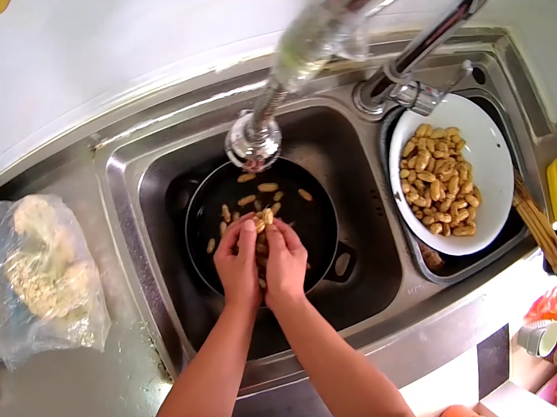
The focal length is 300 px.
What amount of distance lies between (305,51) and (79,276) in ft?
1.22

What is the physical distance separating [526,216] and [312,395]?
0.50 meters

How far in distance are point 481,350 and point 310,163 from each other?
1.43m

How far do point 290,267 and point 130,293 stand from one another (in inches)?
9.11

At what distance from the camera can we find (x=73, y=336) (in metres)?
0.28

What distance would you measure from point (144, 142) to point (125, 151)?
0.103 feet

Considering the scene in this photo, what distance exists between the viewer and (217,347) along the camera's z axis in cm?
34.7

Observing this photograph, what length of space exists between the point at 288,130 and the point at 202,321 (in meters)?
0.38

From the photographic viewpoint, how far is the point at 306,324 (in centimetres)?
36.1

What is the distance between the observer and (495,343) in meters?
1.20

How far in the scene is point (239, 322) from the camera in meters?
0.37

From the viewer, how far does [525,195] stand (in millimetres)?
431

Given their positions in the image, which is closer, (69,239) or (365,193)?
(69,239)

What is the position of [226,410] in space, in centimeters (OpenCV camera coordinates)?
(-6.4, 25.0, 31.0)

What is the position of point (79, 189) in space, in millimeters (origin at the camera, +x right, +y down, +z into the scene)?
(-306, -29, 390)

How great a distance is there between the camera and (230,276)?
1.303ft

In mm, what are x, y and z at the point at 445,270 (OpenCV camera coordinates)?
(300, 111, 475)

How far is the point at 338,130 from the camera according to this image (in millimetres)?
474

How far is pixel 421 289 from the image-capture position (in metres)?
0.44
